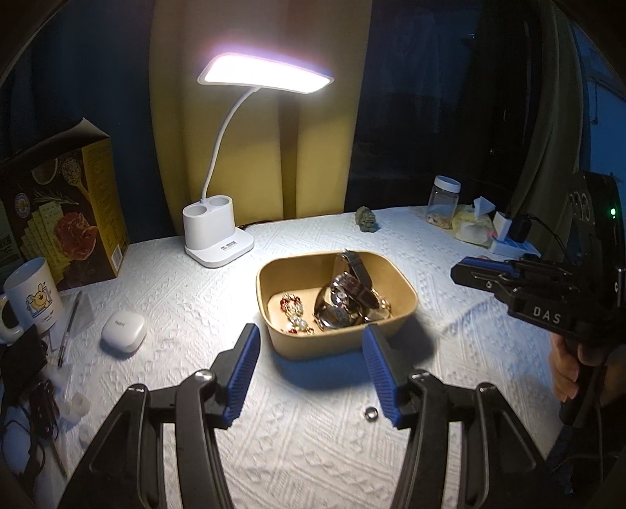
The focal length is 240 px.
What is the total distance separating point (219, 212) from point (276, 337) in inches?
9.51

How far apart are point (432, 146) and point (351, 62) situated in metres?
0.384

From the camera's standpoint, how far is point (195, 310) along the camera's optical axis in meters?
0.273

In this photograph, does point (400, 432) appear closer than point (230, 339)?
Yes

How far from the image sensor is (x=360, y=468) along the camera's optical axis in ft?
0.480

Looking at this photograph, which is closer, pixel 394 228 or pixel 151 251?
pixel 151 251

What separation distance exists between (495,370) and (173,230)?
610mm

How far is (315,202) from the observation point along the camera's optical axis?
487mm

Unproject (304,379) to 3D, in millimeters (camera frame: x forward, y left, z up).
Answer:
(218, 5, -110)

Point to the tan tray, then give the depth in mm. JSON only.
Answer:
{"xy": [407, 292], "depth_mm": 259}

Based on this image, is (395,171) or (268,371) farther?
(395,171)

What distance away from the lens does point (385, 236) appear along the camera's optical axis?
0.456 metres

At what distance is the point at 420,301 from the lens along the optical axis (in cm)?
31.5

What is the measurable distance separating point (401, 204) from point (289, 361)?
54.4 centimetres

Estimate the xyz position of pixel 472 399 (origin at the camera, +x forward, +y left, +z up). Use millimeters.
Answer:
(61, -57, -47)

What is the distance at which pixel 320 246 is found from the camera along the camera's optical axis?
0.413m

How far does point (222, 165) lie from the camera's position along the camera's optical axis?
36.8 centimetres

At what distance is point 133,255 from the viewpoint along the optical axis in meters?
0.348

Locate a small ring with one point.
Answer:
(370, 413)
